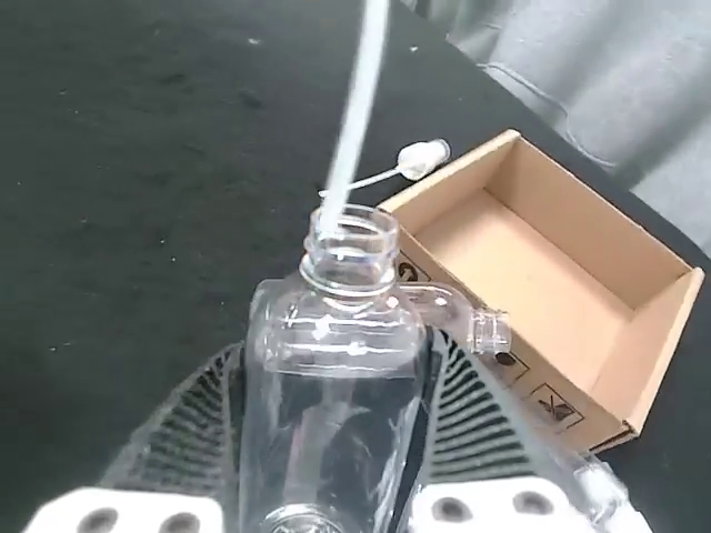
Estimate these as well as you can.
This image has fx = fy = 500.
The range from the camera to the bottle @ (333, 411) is 11.4 cm.
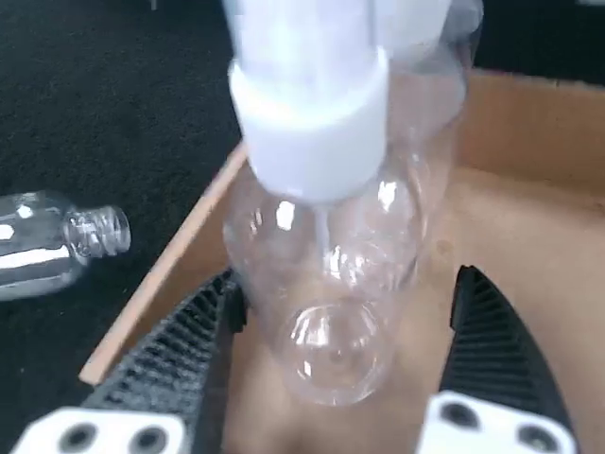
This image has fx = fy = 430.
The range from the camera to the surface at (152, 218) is 20.3 cm.
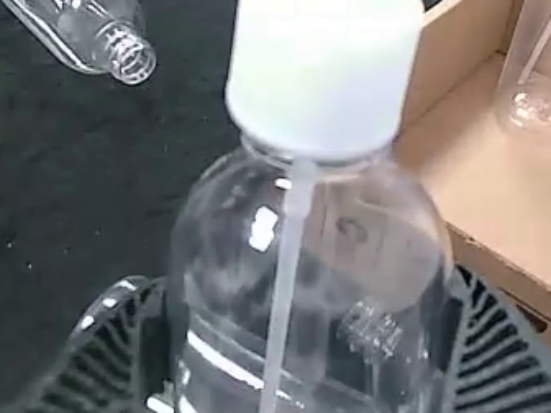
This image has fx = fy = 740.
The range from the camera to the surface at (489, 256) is 20.6 cm.
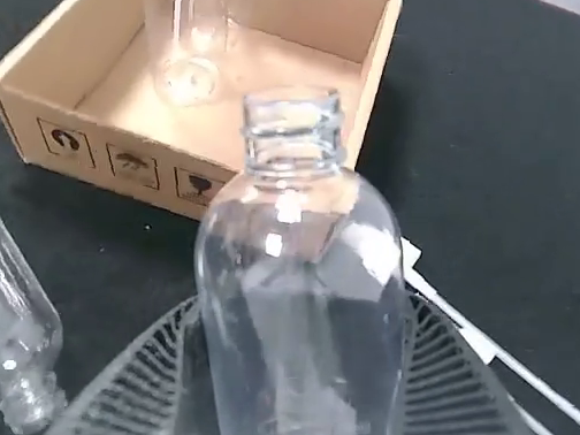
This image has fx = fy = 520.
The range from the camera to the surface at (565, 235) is 27.0 cm.
